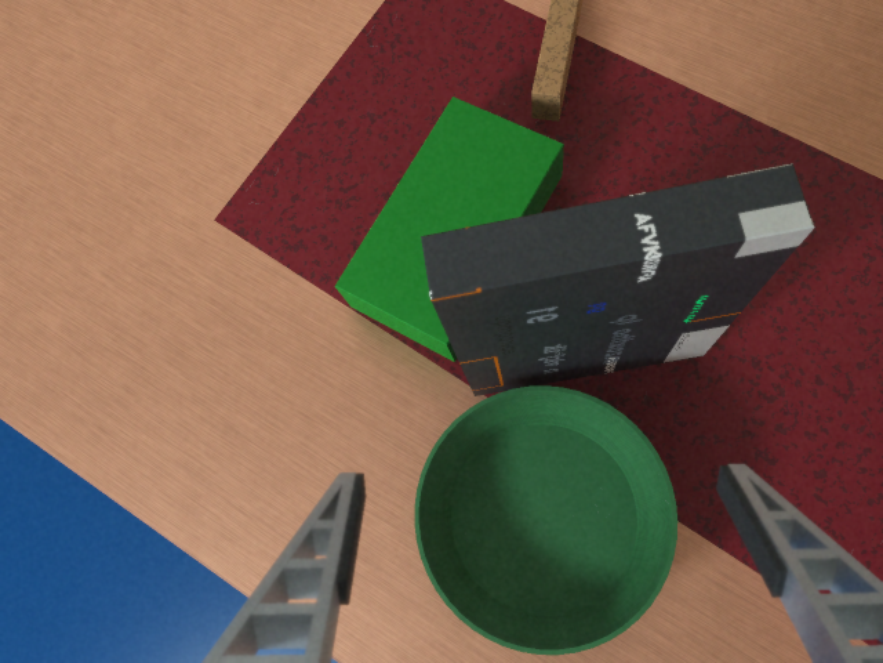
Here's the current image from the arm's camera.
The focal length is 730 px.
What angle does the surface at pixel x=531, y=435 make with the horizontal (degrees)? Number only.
0

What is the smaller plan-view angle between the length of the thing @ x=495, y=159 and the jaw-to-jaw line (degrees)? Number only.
59

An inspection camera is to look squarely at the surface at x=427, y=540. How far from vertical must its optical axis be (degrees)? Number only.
70

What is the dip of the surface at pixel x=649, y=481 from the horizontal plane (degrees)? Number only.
69

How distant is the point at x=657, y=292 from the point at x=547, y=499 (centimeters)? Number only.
17

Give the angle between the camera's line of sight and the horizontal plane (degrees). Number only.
72

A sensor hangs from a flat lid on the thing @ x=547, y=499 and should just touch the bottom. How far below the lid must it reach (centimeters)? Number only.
4

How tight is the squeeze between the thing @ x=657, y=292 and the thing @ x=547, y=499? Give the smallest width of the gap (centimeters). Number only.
1

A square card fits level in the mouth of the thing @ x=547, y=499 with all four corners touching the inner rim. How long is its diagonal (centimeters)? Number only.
14

